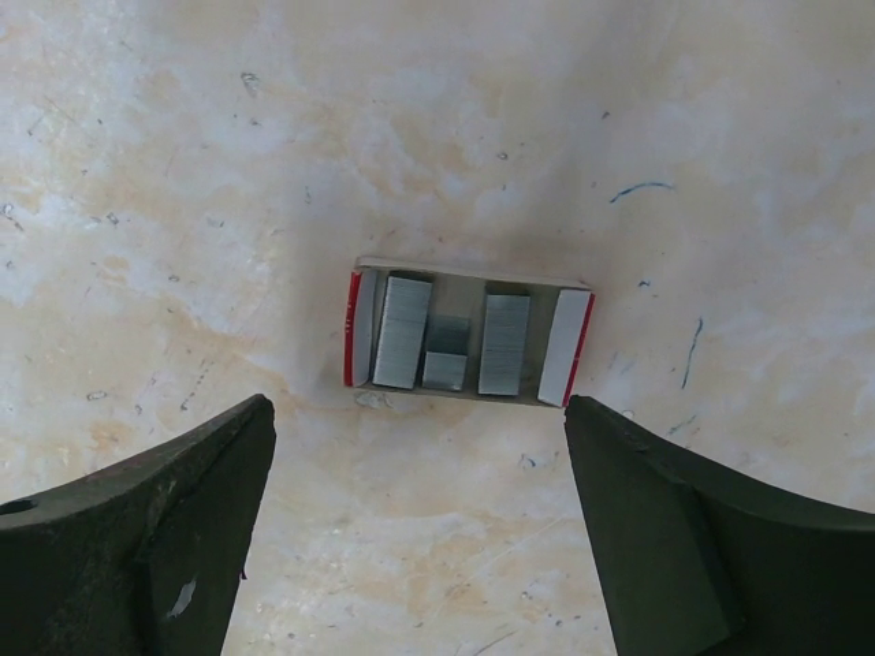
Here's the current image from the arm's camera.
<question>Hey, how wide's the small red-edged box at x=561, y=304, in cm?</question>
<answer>Somewhere near 3.7 cm.</answer>
